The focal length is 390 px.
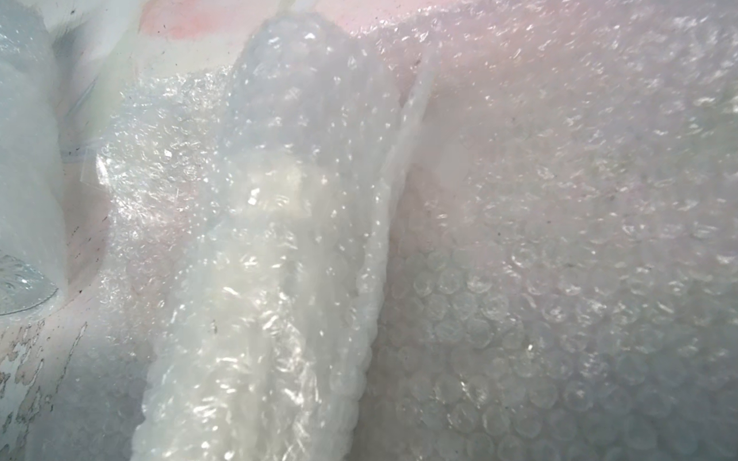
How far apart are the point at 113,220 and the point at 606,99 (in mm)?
291

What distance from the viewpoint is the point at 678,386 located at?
13.0 centimetres

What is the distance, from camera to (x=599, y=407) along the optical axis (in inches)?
5.25

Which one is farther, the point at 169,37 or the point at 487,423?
the point at 169,37

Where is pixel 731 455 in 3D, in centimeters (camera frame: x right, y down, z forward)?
(10.8, 6.4, 11.9)

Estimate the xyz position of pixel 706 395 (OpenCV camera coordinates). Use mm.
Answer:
(106, 49, 127)

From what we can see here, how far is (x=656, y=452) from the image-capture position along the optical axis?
0.407ft

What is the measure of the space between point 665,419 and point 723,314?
1.48 inches

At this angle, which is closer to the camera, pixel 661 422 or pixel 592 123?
pixel 661 422

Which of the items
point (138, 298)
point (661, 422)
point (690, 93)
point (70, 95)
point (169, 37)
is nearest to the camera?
point (661, 422)

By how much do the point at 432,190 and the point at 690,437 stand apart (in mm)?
121

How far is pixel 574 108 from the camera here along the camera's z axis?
0.589 ft

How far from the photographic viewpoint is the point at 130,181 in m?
0.27

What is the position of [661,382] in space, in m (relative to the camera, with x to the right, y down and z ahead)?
(0.095, 0.047, 0.132)

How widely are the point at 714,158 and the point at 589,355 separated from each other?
0.08m

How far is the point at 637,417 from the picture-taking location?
0.424 ft

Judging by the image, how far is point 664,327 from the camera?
13.8 centimetres

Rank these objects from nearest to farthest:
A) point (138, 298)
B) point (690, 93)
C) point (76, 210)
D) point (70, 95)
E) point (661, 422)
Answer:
point (661, 422) < point (690, 93) < point (138, 298) < point (76, 210) < point (70, 95)

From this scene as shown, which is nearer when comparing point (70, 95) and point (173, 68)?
point (173, 68)

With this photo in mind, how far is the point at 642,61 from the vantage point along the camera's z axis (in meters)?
0.18

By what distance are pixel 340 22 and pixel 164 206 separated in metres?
0.15

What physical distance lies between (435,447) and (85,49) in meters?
0.44

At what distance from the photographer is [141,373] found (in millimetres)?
202
